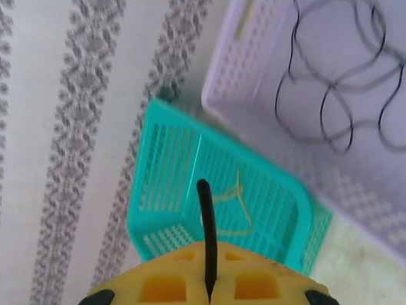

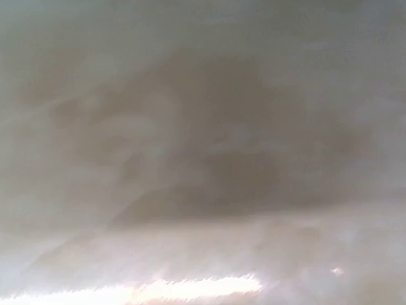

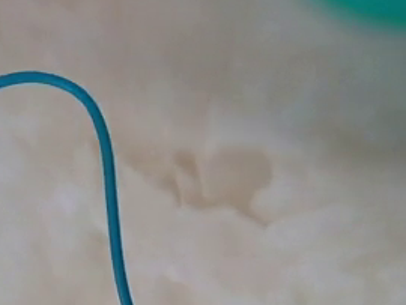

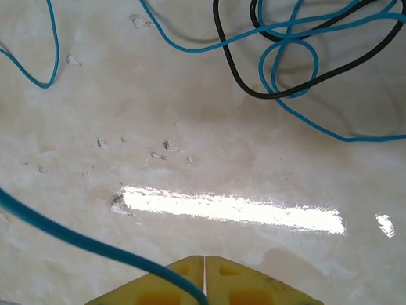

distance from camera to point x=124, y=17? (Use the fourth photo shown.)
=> 17.4 cm
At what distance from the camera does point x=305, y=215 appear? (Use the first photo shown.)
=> 24.5 cm
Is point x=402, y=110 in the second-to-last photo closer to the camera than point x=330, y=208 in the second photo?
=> no
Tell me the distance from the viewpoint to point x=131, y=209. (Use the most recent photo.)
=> 20.1 cm
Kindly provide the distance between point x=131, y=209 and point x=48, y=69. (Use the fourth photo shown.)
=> 10.4 cm
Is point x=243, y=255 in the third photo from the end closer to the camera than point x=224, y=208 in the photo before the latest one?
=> yes
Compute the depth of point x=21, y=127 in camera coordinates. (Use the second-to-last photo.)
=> 25.7 cm
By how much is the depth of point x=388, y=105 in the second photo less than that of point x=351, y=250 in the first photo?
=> 20.0 cm
